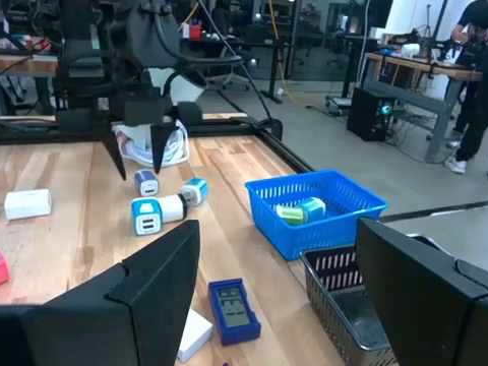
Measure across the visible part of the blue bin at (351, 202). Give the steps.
Actual size ≈ 16.7 cm
Edge pixels: (256, 223), (386, 203)
Apparent size = √((386 - 256)² + (223 - 203)²) = 132 px
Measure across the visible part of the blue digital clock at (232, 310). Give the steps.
Actual size ≈ 3.4 cm
Edge pixels: (214, 315), (249, 306)
Apparent size = √((249 - 214)² + (315 - 306)²) = 36 px
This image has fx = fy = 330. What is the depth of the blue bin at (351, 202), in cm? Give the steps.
Distance from the camera = focal length × actual size / apparent size = 330 × 16.7 / 132 = 41.8 cm
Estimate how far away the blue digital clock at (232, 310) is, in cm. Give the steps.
Distance from the camera = focal length × actual size / apparent size = 330 × 3.4 / 36 = 31.2 cm
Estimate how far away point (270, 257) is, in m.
0.396
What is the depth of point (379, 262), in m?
0.088
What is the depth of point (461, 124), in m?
3.463
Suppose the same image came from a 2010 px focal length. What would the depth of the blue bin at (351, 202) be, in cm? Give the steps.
Distance from the camera = focal length × actual size / apparent size = 2010 × 16.7 / 132 = 254.3 cm
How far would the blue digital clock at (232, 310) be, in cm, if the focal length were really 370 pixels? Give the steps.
Distance from the camera = focal length × actual size / apparent size = 370 × 3.4 / 36 = 34.9 cm
